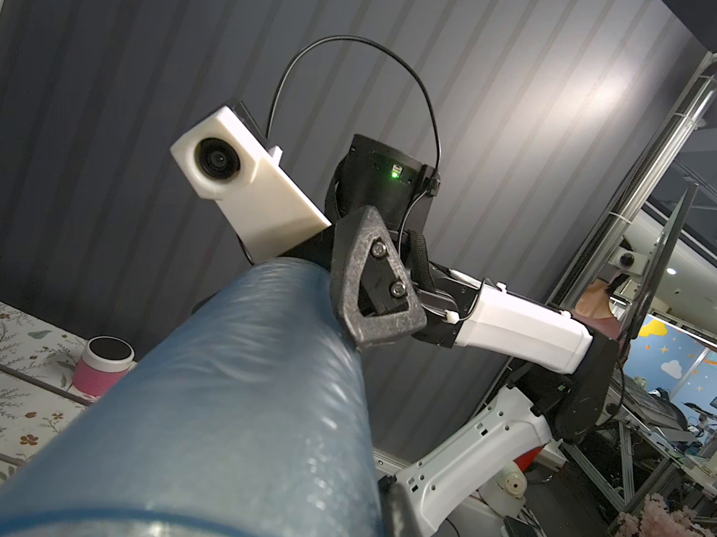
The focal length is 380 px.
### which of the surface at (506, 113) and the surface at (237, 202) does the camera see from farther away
The surface at (506, 113).

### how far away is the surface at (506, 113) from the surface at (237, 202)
58.6 centimetres.

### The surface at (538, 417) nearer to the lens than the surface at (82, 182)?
Yes.

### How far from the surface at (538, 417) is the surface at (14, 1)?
87.0 centimetres.

